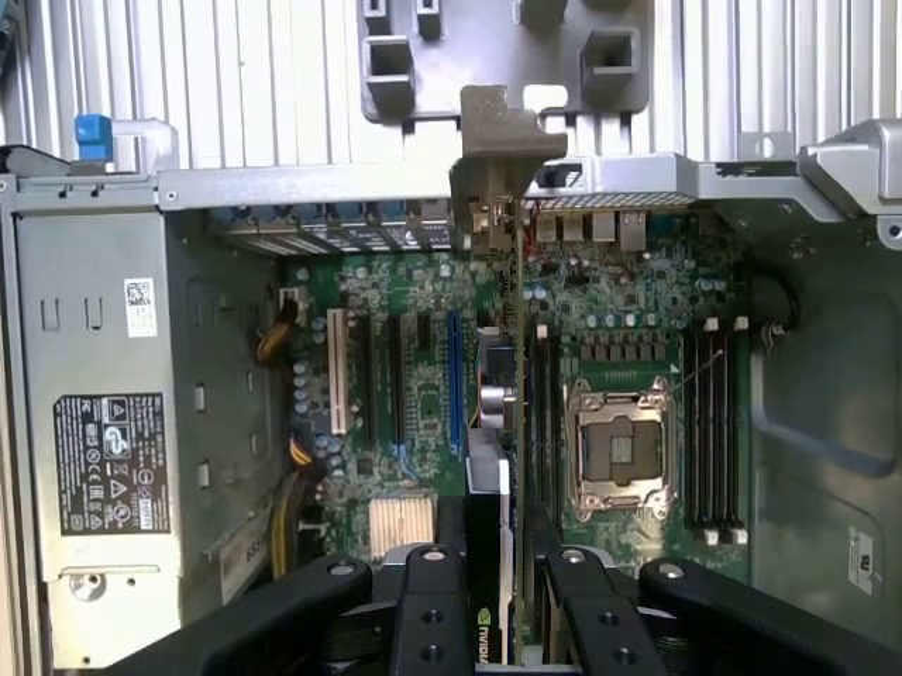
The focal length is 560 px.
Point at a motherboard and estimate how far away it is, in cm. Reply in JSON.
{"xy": [389, 355], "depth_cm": 38.8}
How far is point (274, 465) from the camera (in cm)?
37.1
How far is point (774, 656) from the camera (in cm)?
8.8
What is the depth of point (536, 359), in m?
0.382
